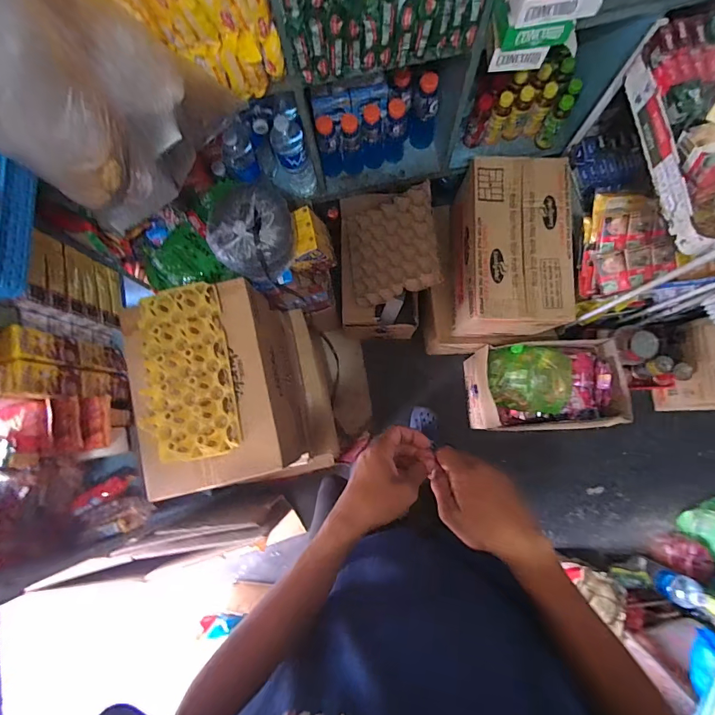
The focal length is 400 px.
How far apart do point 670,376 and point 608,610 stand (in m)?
0.68

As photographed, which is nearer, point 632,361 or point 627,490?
point 632,361

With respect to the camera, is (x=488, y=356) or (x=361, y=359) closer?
(x=488, y=356)

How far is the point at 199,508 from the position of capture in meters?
1.09

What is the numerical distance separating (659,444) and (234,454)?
4.601 ft

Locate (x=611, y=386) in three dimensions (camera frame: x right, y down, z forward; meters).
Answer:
(0.675, 0.077, 1.067)

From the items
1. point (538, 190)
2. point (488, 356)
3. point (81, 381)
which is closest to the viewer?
point (81, 381)

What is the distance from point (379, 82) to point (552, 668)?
1.11 metres

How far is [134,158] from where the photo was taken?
560 mm

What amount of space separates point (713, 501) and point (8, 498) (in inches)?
69.84

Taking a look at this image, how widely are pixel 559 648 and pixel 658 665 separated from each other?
0.82 meters

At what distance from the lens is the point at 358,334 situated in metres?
1.39

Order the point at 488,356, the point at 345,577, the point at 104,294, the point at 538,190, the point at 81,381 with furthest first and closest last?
the point at 488,356, the point at 538,190, the point at 104,294, the point at 81,381, the point at 345,577

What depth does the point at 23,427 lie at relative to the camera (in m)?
0.66

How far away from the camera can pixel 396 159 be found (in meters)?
1.10

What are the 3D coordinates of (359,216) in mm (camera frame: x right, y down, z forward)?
(7, -426, 1211)

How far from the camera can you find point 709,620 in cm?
105.8

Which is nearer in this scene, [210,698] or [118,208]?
[210,698]

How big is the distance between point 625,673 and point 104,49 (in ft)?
2.85

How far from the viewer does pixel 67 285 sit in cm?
71.2

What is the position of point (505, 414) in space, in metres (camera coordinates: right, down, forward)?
(0.420, 0.163, 1.143)

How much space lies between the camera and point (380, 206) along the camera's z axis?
3.812ft

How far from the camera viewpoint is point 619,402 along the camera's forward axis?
3.449 ft
